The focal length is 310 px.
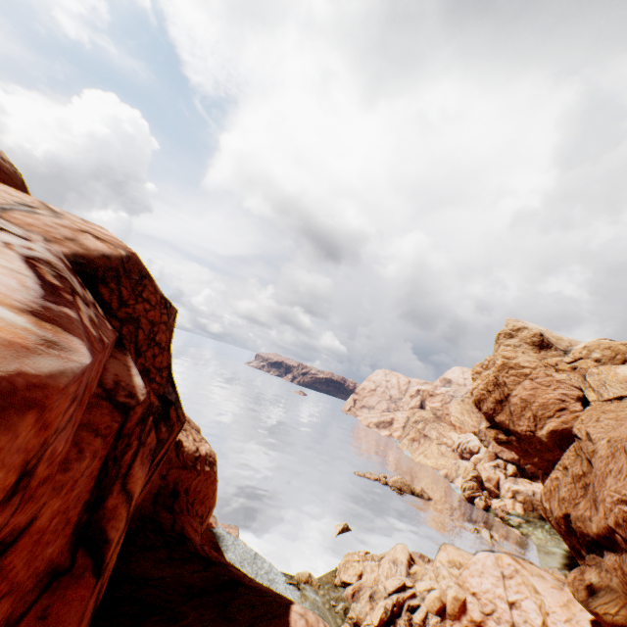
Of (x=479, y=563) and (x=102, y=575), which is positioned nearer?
(x=102, y=575)

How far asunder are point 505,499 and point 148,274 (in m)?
94.7

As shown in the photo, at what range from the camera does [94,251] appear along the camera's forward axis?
769cm

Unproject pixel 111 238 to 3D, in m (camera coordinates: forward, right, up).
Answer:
(9.46, -6.11, 2.26)

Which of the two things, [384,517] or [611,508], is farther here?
[384,517]

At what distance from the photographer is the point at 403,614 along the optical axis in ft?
88.6

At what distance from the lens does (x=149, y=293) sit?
9172 millimetres

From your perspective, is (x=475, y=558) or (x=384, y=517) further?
(x=384, y=517)

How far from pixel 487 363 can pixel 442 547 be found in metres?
38.5

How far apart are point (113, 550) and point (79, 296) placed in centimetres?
465

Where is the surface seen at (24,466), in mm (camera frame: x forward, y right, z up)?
(2785, -2572, -1362)

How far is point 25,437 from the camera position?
2588 millimetres

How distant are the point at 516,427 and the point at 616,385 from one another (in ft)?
49.3

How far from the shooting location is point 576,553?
23047 mm

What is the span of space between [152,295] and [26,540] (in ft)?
21.7

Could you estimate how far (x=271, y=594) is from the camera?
9.13 metres

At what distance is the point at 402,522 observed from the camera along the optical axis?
53594 mm

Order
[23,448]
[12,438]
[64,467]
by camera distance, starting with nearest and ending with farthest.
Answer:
[12,438]
[23,448]
[64,467]

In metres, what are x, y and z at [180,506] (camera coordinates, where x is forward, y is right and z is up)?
(13.78, -5.84, -8.51)

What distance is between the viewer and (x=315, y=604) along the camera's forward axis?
2919 cm

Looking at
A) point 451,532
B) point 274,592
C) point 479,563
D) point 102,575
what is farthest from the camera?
point 451,532

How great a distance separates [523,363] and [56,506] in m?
64.0

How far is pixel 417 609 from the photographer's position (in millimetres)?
27344
